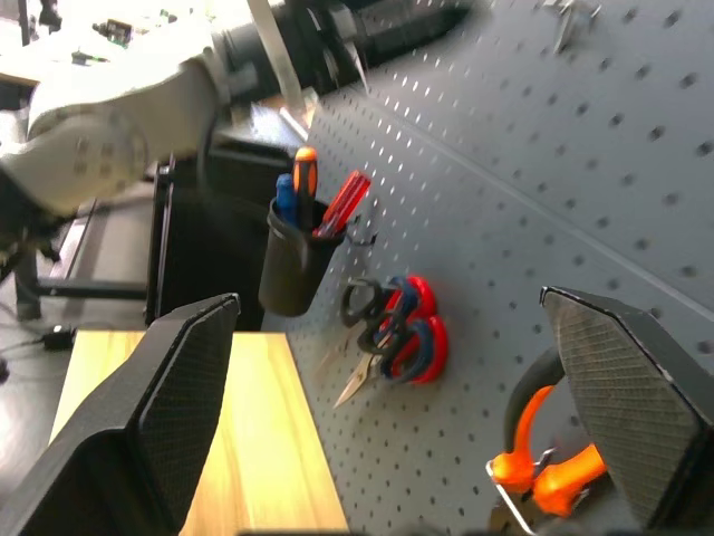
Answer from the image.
### Is the gap between the camera and the black cup at pixel 293,268 smaller than 33 cm? Reply YES or NO.
NO

### If you measured from the camera, how much farther would the red-handled screwdriver at pixel 344,206 be than the spot at 644,369, in centimeters?
34.9 cm

### Please verify whether the lens is less than 20 cm from the spot at 498,439. Reply YES or NO.
NO

### From the camera, how far is the orange-and-blue screwdriver at pixel 304,172, in centimeters?
43.3 cm

### How far from the camera would you say the spot at 498,286 is, in centimeters?
28.8 cm

### The spot at 174,321: more than 5 cm from the lens or not? Reply YES or NO.
YES

### Measure the straight-line distance from the black cup at pixel 293,268 to the spot at 319,268. Report lengths in centimeters.
2.9 cm

